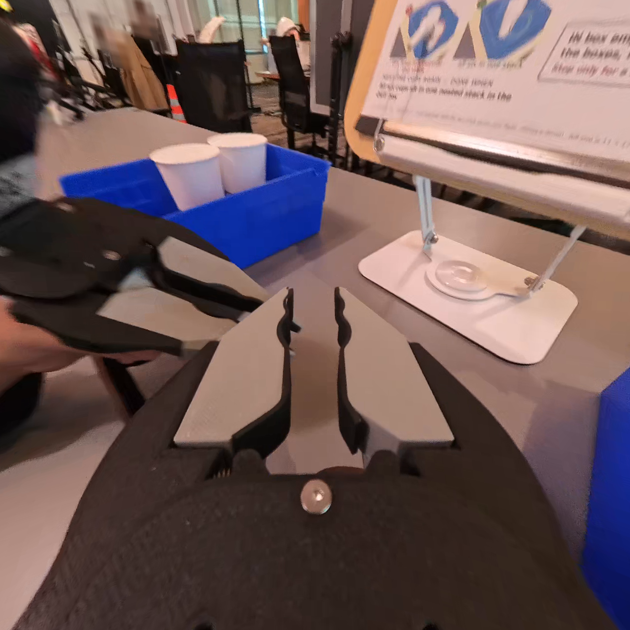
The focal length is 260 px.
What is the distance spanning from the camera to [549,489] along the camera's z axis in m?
0.18

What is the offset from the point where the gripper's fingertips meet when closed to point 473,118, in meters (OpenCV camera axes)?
(0.124, -0.139, 0.054)

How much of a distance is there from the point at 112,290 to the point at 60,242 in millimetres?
35

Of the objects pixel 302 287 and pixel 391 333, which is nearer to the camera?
pixel 391 333

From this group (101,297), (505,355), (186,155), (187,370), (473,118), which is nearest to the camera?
(187,370)

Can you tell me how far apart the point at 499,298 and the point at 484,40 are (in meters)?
0.24

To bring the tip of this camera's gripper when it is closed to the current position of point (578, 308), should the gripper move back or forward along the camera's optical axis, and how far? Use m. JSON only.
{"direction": "forward", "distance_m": 0.153}

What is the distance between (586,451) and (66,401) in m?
0.42

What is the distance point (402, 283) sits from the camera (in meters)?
0.34

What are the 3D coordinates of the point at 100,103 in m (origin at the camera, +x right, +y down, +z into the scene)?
(-1.106, -1.091, 1.363)

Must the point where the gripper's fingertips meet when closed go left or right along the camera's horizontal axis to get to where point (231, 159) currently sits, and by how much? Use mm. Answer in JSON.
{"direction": "left", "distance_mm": 124}

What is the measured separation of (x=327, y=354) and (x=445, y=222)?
35.0 centimetres

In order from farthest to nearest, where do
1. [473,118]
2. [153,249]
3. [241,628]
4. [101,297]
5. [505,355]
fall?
1. [505,355]
2. [473,118]
3. [153,249]
4. [101,297]
5. [241,628]

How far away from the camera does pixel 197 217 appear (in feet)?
0.89

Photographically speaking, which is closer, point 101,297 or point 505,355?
point 101,297

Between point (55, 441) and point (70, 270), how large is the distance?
0.538 feet

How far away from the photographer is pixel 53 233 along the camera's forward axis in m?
0.14

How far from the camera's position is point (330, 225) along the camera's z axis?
1.482ft

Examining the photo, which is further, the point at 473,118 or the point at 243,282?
the point at 473,118

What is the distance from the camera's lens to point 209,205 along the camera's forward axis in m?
0.27

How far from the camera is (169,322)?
0.14 metres

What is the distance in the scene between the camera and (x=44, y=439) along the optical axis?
8.16 inches

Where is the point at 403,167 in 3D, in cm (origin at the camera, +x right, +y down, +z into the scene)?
(8.5, -14.1, 25.4)

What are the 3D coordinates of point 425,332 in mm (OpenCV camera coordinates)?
(118, 19, 283)

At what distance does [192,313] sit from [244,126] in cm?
194.7

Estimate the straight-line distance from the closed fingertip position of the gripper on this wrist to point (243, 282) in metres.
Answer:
0.05

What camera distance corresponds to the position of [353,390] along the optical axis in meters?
0.08
